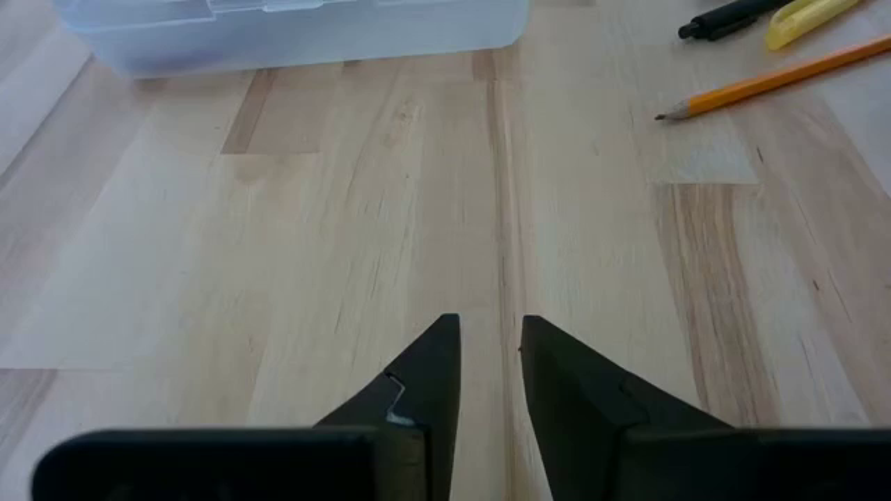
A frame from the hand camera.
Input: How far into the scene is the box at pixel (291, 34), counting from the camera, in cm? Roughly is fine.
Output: Depth: 21 cm.
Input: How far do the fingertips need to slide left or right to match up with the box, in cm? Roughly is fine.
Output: 9 cm to the left, more or less.
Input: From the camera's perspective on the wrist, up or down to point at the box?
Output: Nudge it up.
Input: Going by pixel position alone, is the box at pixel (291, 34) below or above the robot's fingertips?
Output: The box at pixel (291, 34) appears above the robot's fingertips in the image.
